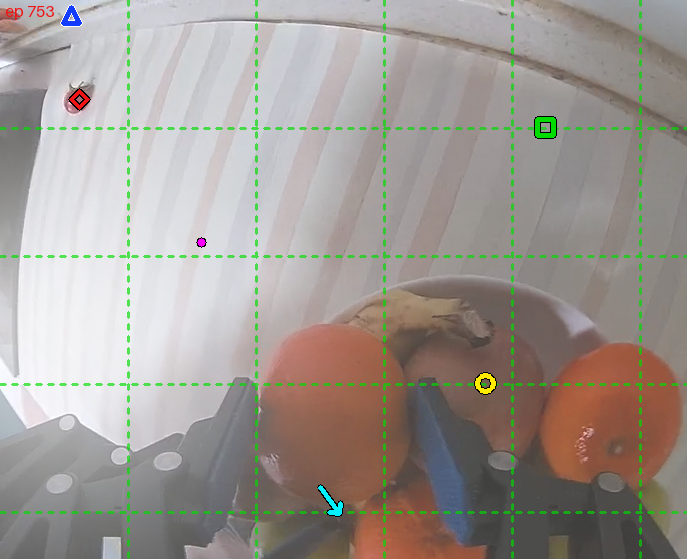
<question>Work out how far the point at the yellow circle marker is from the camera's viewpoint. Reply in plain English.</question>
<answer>Approximately 4.8 in.</answer>
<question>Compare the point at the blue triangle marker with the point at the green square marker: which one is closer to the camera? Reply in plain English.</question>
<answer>The point at the green square marker is in front.</answer>
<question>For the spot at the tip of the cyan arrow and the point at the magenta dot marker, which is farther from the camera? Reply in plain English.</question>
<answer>The point at the magenta dot marker is more distant.</answer>
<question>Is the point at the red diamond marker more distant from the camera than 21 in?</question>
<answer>No</answer>
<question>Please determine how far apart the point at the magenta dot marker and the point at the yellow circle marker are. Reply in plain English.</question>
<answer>Looks like 8.0 in.</answer>
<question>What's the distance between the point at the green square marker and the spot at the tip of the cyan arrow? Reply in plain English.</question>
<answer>Around 9.1 in, point to point.</answer>
